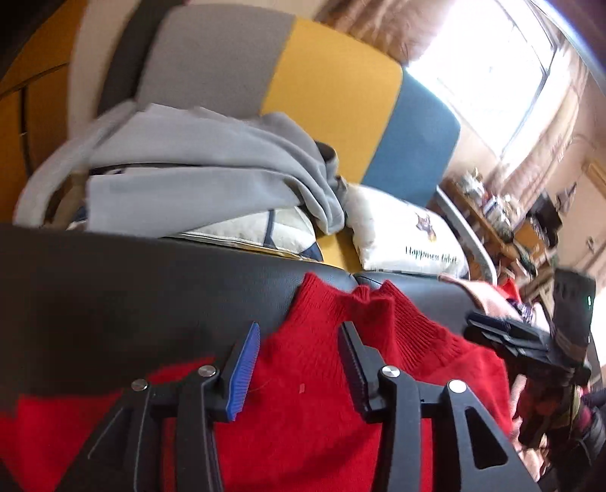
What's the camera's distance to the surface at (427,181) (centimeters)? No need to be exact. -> 79 centimeters
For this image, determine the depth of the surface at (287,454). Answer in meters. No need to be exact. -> 0.10 meters
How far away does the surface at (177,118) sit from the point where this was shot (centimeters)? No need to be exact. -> 39 centimeters
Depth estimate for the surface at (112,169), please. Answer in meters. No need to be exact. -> 0.31 meters
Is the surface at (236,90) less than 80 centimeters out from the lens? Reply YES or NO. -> YES
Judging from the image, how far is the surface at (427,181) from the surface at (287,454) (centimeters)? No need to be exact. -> 96 centimeters
